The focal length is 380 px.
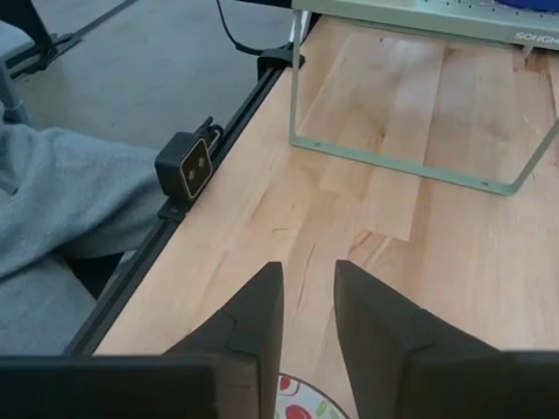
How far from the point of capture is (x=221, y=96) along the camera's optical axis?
1974 mm

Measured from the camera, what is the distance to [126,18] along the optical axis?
2603 mm

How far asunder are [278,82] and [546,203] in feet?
1.086

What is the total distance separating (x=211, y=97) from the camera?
196.7 centimetres

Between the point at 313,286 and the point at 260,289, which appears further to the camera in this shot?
the point at 313,286

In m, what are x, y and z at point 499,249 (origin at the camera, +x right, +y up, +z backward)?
(0.191, -0.035, -0.328)

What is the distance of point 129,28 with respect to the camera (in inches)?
98.29

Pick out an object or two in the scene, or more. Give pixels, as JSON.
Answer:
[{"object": "speckled bowl", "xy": [303, 404]}]

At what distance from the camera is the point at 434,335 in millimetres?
65

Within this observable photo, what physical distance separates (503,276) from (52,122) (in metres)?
2.067

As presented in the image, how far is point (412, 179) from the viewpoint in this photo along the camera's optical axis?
38.3 cm

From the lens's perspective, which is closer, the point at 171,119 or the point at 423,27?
the point at 423,27

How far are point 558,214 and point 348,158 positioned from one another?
0.203m

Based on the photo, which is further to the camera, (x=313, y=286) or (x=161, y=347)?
(x=313, y=286)

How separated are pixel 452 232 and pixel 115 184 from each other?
0.525 metres

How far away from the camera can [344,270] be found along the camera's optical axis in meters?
0.100

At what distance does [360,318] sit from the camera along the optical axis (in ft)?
0.273

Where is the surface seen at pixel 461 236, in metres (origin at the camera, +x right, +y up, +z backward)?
(0.162, -0.025, -0.337)
